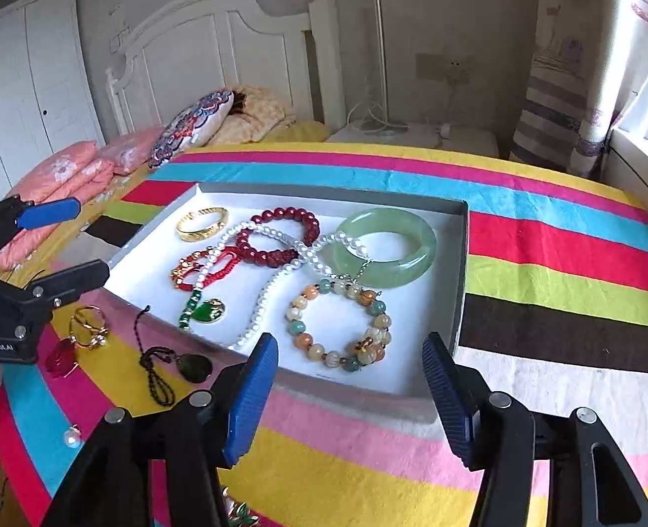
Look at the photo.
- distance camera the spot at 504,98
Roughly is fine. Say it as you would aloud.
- Seventy-six centimetres
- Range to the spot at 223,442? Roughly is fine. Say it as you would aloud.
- Six centimetres
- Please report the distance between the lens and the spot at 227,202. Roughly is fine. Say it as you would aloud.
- Thirty-three centimetres
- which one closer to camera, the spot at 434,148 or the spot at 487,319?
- The spot at 487,319
